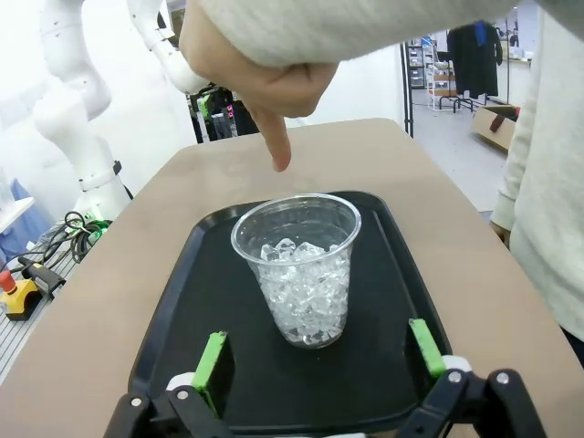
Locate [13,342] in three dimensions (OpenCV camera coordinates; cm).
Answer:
(-53.2, 22.1, 46.3)

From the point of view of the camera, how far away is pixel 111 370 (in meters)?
0.26

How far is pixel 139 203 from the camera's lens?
60.3 centimetres

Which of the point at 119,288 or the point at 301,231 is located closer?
the point at 301,231

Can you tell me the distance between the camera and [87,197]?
2.333 ft

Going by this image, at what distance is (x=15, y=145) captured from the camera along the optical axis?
1.67 m

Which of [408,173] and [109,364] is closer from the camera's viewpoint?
[109,364]

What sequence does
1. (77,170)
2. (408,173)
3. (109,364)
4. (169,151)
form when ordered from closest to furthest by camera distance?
(109,364) < (408,173) < (77,170) < (169,151)

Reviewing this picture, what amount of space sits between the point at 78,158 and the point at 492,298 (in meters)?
0.81

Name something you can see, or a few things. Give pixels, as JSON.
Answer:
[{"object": "clear plastic iced cup", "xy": [303, 268]}]

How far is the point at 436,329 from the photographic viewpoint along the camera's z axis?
0.23 metres

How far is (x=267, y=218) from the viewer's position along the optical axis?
25.0 centimetres

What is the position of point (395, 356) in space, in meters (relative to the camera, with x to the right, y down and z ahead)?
(0.081, 0.093, 0.224)

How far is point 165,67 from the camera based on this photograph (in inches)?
22.65

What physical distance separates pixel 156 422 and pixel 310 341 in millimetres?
170

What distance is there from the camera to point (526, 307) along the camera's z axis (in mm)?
223

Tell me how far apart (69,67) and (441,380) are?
83.5 centimetres

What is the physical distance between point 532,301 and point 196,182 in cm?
56.6
